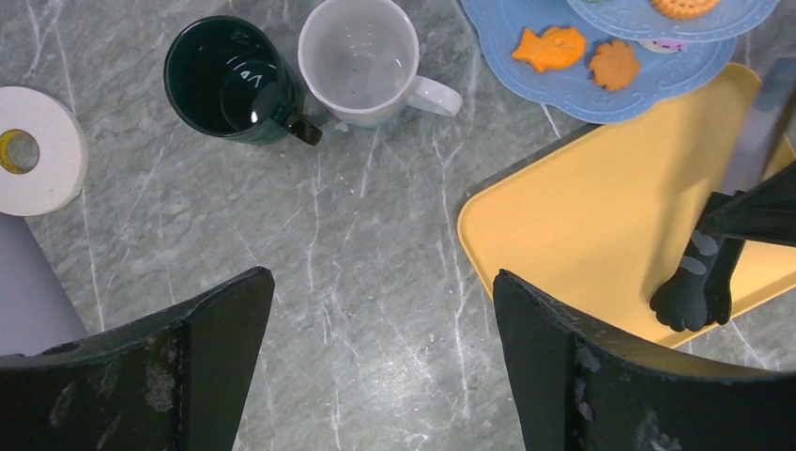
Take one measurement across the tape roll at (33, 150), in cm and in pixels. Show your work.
Physical size ≈ 11.2 cm
Edges: (44, 94), (44, 212)
Size in the image = 212 - 94 = 118 px
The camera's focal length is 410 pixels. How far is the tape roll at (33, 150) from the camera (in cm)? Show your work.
Distance from the camera = focal length * physical size / size in the image = 410 * 11.2 / 118 = 38.9 cm
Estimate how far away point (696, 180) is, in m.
0.383
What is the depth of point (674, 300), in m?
0.370
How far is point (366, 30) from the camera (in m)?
0.332
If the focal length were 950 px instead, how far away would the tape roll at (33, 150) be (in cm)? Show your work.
Distance from the camera = focal length * physical size / size in the image = 950 * 11.2 / 118 = 90.2 cm
